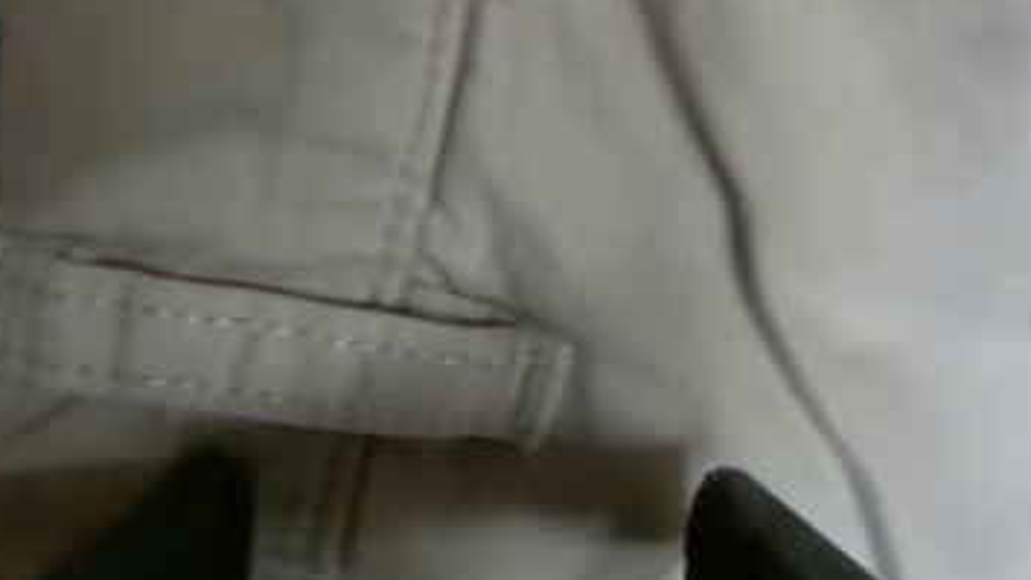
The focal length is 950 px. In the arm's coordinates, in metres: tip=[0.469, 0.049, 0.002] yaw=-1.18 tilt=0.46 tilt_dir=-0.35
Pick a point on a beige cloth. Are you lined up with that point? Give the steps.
Beige cloth: at (680, 91)
Spot straight below the gripper: (451, 487)
Error right in the picture ≈ 0.027 m
Error up in the picture ≈ 0.041 m
Picture right, in the arm's axes = (cos(yaw), sin(yaw)) = (cos(-1.18), sin(-1.18)) = (0.381, -0.925)
Picture up, in the arm's axes = (-sin(yaw), cos(yaw)) = (0.925, 0.381)
Move = error right * picture right + error up * picture up = 0.027 * (0.381, -0.925) + 0.041 * (0.925, 0.381) = (0.048, -0.009) m
New position = tip + move = (0.469, 0.049) + (0.048, -0.009) = (0.517, 0.040) m
Distance to move = sqrt(0.048^2 + (-0.009)^2) = 0.049 m
Lined up (within 0.02 m)? 0.049 >= 0.02, so no
